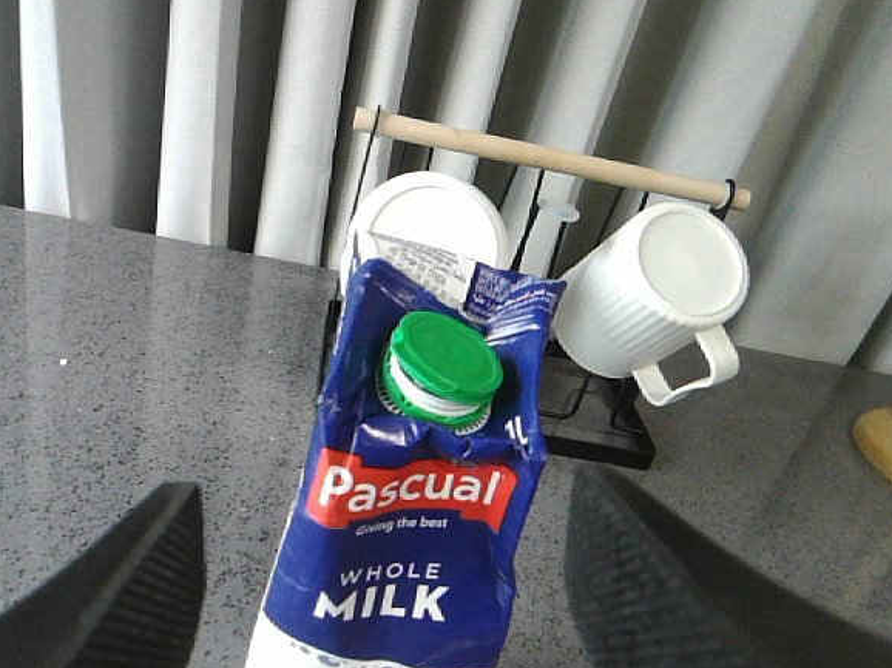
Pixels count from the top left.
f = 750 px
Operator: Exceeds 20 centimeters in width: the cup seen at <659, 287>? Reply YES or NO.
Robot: NO
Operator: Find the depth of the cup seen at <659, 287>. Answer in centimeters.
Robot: 41.2 centimeters
